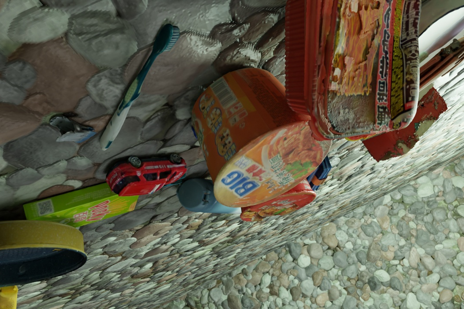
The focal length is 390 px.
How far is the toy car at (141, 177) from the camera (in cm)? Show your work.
Opposite edges: (106, 177), (186, 170)
True size: about 11.5 cm
Size in the image = sqrt((186 - 106)^2 + (177 - 170)^2) = 80 px
Depth = focal length * true size / size in the image = 390 * 11.5 / 80 = 56.1 cm
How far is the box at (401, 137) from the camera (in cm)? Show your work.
Opposite edges: (372, 156), (443, 98)
True size: about 17.6 cm
Size in the image = sqrt((443 - 372)^2 + (156 - 98)^2) = 92 px
Depth = focal length * true size / size in the image = 390 * 17.6 / 92 = 74.6 cm
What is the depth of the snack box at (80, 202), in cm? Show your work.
Opposite edges: (23, 208), (138, 195)
True size: about 16.9 cm
Size in the image = sqrt((138 - 23)^2 + (208 - 195)^2) = 116 px
Depth = focal length * true size / size in the image = 390 * 16.9 / 116 = 56.8 cm
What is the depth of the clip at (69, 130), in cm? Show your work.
Opposite edges: (49, 119), (91, 137)
True size: about 4.7 cm
Size in the image = sqrt((91 - 49)^2 + (137 - 119)^2) = 46 px
Depth = focal length * true size / size in the image = 390 * 4.7 / 46 = 39.8 cm
